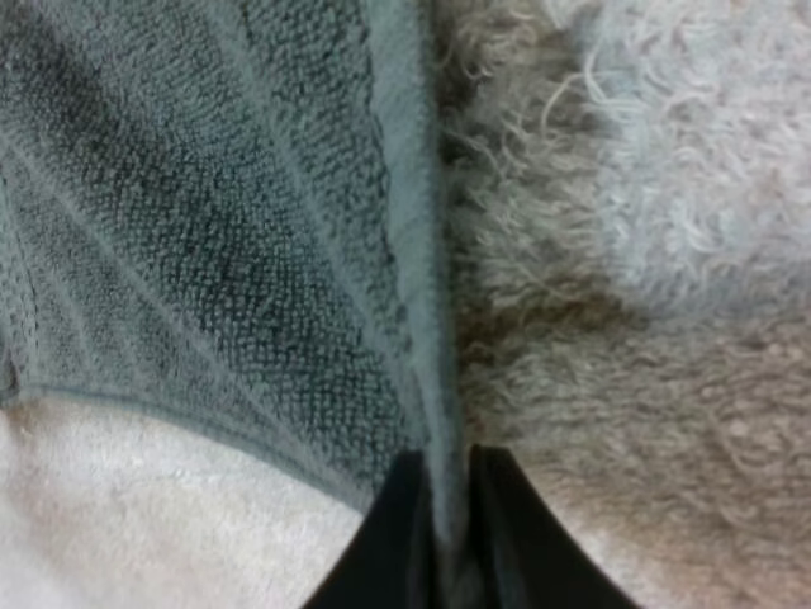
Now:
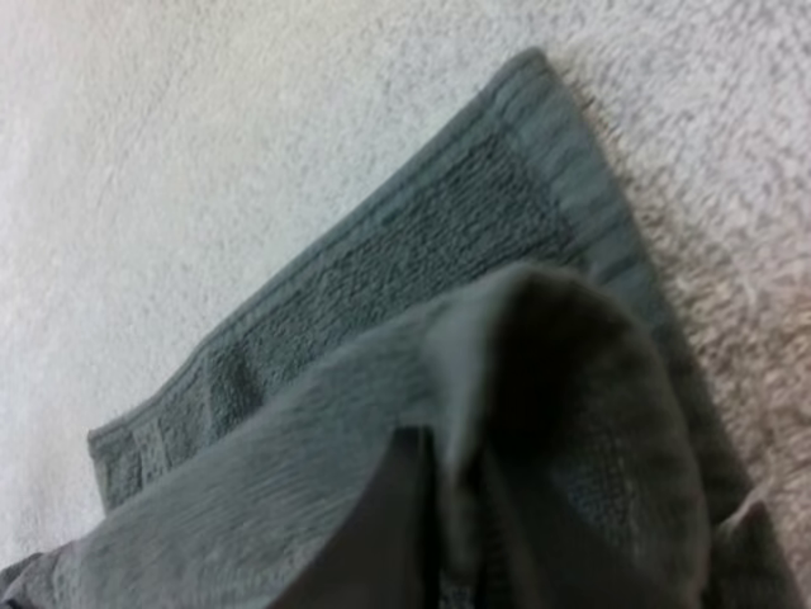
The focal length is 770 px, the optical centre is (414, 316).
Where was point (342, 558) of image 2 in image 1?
on the gripper
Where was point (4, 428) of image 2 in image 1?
out of view
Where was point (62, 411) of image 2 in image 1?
out of view
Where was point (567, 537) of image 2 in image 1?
on the gripper
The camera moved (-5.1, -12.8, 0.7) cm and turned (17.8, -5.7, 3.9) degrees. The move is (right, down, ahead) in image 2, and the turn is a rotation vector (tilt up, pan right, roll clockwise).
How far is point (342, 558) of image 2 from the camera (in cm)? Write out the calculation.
In image 1: it moves with the camera, so can't triangulate
Estimated depth: about 6.0 cm
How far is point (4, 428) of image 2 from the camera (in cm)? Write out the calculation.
In image 1: out of view, so can't triangulate
Estimated depth: about 39.8 cm
